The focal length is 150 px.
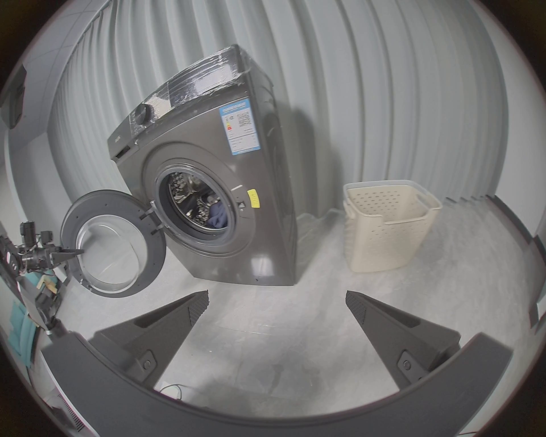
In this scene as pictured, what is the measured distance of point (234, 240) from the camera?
1.661ft

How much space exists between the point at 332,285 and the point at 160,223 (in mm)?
795

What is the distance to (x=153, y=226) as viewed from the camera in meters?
0.48

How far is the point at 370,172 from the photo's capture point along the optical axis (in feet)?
2.63

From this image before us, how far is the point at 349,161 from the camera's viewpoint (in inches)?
31.39

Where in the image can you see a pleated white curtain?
[369,85]

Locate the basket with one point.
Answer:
[389, 221]

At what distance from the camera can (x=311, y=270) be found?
27.89 inches

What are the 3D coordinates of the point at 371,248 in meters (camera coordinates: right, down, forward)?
(0.390, 0.123, 0.517)

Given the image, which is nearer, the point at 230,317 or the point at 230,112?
the point at 230,112

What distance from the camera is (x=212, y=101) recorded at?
246 millimetres

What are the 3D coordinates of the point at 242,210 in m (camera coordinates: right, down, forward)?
(-0.089, -0.021, 0.423)

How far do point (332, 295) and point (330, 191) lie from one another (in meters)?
0.66

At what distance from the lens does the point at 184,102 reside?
0.24 m

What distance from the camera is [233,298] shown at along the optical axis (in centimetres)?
66.0

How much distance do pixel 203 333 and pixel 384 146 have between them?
4.469 feet

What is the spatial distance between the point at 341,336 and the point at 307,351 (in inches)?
5.49

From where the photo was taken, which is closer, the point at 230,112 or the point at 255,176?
the point at 230,112

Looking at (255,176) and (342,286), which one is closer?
(255,176)
